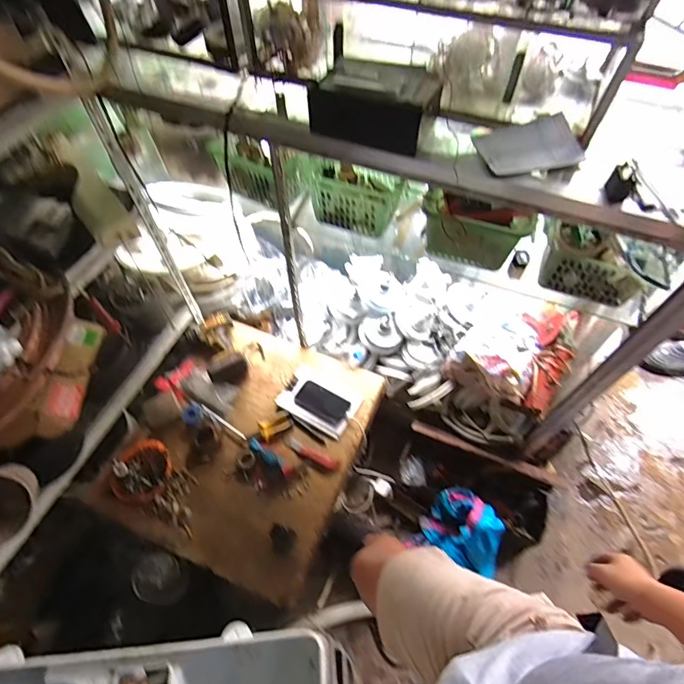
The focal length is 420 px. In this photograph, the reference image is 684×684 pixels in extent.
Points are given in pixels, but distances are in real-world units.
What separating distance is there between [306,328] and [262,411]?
1.130 ft

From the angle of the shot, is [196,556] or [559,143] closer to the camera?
[559,143]

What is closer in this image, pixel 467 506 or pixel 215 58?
pixel 215 58

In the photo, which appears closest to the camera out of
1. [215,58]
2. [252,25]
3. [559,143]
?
[559,143]

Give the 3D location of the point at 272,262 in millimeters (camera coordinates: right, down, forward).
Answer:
(-253, -290, 1523)

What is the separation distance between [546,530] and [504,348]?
0.614 meters

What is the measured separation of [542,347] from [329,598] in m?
0.951

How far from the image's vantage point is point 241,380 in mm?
1271

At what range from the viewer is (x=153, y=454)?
3.610ft

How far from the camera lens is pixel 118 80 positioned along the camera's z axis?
0.738 meters

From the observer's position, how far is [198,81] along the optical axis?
1038mm

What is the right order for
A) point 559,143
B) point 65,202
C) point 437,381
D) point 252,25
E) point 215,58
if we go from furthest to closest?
point 437,381 → point 65,202 → point 215,58 → point 252,25 → point 559,143

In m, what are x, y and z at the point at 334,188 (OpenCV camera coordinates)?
(-0.015, -0.325, 0.881)

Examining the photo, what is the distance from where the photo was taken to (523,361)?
45.90 inches

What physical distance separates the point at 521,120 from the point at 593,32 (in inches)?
6.24

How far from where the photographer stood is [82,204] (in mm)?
872

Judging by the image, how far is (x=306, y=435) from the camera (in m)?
1.173

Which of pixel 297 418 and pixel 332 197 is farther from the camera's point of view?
pixel 297 418

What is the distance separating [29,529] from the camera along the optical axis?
102.7 cm

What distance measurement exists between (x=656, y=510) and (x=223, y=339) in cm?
152.8

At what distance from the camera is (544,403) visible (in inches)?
45.04

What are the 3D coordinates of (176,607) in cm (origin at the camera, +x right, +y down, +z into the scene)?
(-43.1, 69.4, 108.7)

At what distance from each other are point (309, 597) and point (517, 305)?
1.089 metres
